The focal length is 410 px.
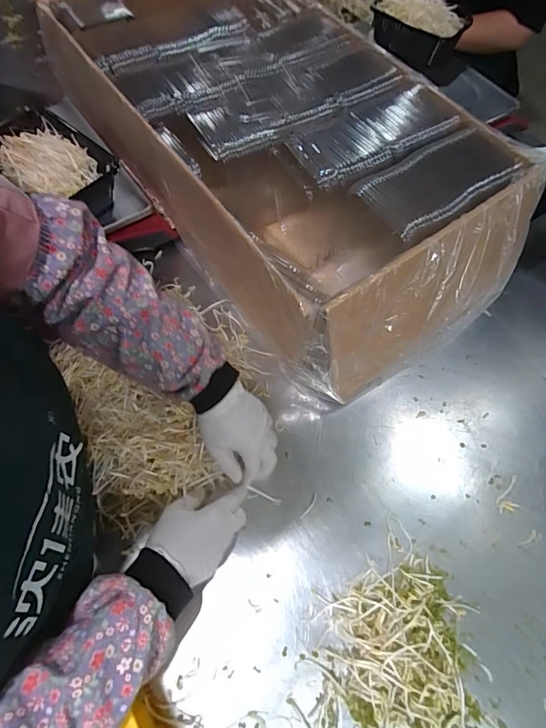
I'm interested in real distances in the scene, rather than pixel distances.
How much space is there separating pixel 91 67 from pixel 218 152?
0.237 meters

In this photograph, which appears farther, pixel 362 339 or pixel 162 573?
pixel 362 339

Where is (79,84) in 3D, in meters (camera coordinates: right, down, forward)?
(-0.306, -0.447, 0.616)

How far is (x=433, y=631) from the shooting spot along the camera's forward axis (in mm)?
473

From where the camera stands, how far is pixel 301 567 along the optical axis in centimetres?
51.1

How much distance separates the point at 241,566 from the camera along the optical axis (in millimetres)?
508

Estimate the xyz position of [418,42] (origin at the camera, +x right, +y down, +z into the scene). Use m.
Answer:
(0.286, -0.635, 0.740)

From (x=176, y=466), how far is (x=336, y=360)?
0.722 feet

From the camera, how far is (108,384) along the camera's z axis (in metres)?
0.541

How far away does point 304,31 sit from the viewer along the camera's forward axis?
2.115 feet

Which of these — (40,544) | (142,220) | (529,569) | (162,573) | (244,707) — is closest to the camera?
(40,544)

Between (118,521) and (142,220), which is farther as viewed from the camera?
(142,220)

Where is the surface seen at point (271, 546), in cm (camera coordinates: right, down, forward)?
(0.0, 21.7, 51.8)

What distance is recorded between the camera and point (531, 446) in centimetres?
58.0

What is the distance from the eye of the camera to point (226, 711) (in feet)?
1.496

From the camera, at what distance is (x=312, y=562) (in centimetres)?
51.3

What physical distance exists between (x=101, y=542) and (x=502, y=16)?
1.259 m

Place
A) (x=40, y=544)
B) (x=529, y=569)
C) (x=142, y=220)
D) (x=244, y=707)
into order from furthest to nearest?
(x=142, y=220) → (x=529, y=569) → (x=244, y=707) → (x=40, y=544)

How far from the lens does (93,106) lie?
0.618m

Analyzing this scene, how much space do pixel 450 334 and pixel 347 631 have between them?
1.373 feet

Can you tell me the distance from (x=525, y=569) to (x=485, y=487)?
0.321ft

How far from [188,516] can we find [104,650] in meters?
0.123

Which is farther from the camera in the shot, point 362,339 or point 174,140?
point 174,140
